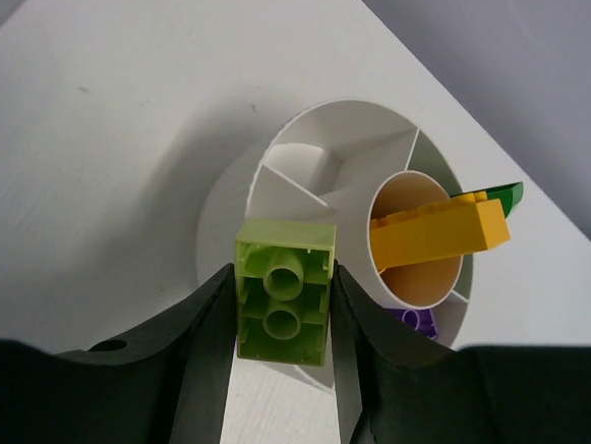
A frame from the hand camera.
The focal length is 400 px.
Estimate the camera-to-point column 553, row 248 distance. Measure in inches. ~18.3 in
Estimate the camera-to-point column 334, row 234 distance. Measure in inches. ~5.3 in
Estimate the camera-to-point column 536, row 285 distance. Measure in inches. ~17.2 in
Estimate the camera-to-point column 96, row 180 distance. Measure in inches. ~8.7 in
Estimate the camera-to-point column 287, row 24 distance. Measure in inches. ~11.9 in
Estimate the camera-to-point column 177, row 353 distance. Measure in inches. ~2.9 in
